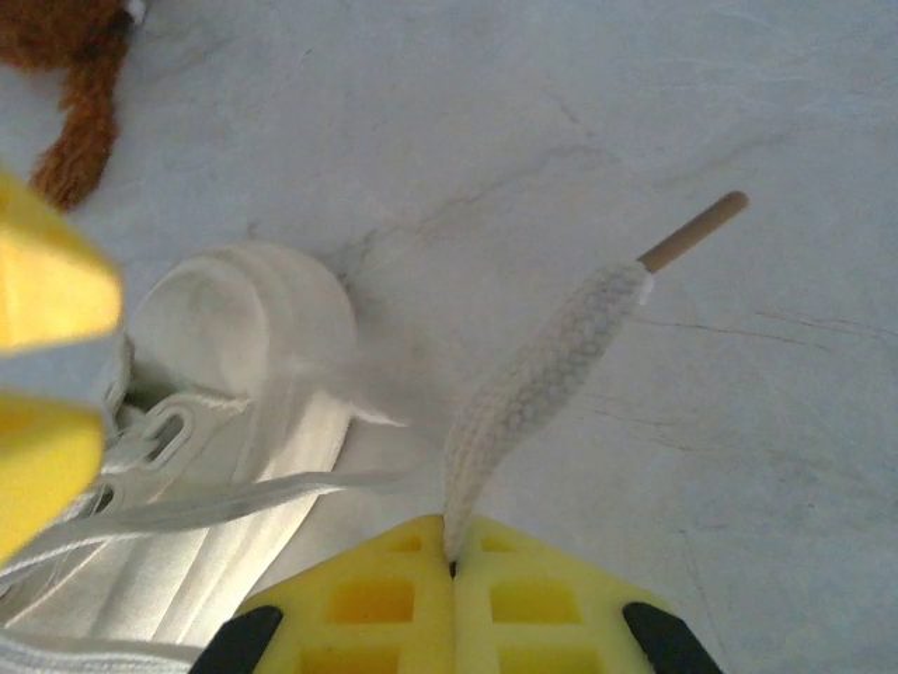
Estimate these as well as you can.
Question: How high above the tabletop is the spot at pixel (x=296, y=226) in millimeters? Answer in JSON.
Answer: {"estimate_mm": 0}

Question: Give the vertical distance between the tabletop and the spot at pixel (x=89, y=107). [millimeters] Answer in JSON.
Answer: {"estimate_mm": 16}

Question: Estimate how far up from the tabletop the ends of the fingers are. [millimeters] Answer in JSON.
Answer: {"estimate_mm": 89}

